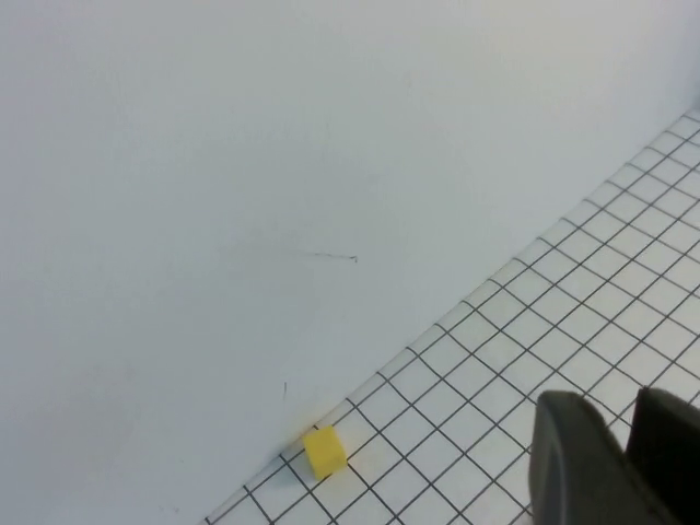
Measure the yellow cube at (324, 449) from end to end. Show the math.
Real size ~ 4.6 cm
Opposite edges: (317, 431), (333, 472)
Apparent size = sqrt((333 - 317)**2 + (472 - 431)**2) = 44 px
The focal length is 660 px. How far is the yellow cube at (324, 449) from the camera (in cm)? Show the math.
Distance from the camera = focal length * real size / apparent size = 660 * 4.6 / 44 = 69.0 cm
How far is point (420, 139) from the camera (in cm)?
59.1
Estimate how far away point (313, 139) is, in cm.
50.1
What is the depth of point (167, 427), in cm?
58.1
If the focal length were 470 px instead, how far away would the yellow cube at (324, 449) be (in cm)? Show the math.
Distance from the camera = focal length * real size / apparent size = 470 * 4.6 / 44 = 49.1 cm
